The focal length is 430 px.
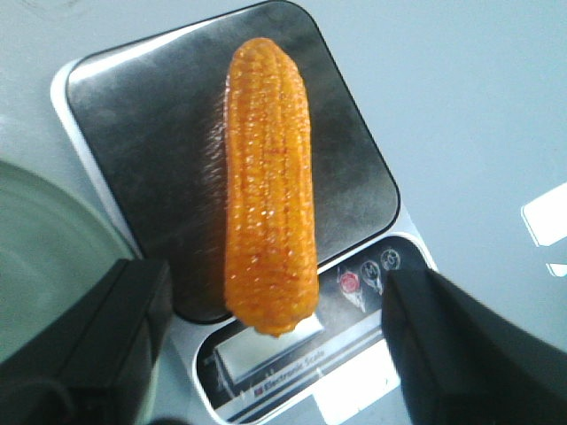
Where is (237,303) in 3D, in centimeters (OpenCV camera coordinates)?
(-1.9, 4.5, 17.9)

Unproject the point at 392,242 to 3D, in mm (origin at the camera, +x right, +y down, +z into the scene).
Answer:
(62, 28, 249)

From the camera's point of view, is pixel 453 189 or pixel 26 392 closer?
pixel 26 392

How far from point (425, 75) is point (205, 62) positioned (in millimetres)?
163

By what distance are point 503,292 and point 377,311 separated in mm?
107

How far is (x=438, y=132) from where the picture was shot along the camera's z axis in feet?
0.989

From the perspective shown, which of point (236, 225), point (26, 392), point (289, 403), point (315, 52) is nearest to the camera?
point (26, 392)

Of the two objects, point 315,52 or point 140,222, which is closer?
point 140,222

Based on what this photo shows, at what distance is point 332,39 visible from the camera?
29.2 cm

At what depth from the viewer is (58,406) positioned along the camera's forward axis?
6.6 centimetres

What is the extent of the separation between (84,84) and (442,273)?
0.234 metres

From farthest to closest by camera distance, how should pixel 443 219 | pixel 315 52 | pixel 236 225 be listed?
pixel 443 219 > pixel 315 52 > pixel 236 225

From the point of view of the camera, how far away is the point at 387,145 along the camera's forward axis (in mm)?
289

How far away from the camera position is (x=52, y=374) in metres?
0.070

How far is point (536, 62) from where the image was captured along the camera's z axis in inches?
13.25

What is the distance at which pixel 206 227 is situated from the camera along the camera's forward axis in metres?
0.209

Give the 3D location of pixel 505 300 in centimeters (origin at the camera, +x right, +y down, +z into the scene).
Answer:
(14.7, 7.2, 29.1)

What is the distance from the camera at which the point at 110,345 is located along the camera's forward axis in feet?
0.253

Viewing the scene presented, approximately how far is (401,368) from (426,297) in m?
0.016

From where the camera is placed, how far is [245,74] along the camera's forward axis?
0.643 feet

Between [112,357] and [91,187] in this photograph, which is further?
[91,187]

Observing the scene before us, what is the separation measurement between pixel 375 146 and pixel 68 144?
0.166 meters

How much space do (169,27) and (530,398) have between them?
0.256m
